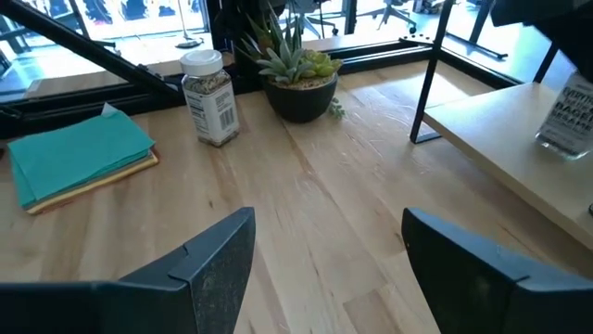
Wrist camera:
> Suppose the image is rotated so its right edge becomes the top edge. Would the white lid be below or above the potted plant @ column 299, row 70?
Below.
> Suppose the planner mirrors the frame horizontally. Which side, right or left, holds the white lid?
Right.
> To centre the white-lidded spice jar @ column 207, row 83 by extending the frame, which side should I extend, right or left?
Left.
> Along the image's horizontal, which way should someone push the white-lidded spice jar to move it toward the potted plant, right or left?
Right.
